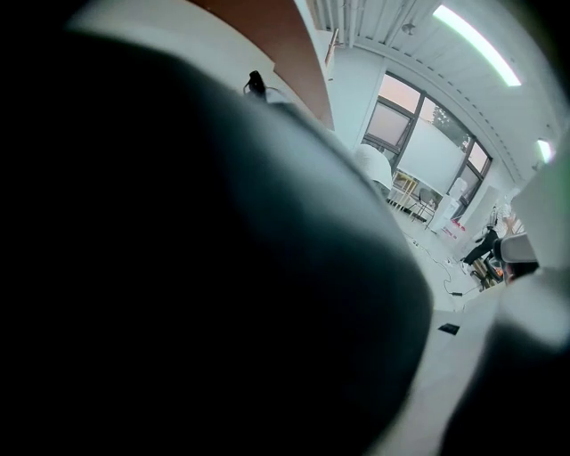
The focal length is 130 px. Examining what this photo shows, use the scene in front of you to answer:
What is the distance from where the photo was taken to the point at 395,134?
6.535 ft

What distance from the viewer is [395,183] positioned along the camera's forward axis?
2159 millimetres

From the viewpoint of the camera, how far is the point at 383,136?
2103 millimetres

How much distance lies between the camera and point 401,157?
6.833 feet

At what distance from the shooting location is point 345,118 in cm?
176.5

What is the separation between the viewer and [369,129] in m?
2.077

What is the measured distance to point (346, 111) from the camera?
1689 millimetres

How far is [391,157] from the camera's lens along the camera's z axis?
224.7 centimetres

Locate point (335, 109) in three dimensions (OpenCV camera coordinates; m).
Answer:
(0.787, -1.974, 1.691)

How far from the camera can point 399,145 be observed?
6.809 feet
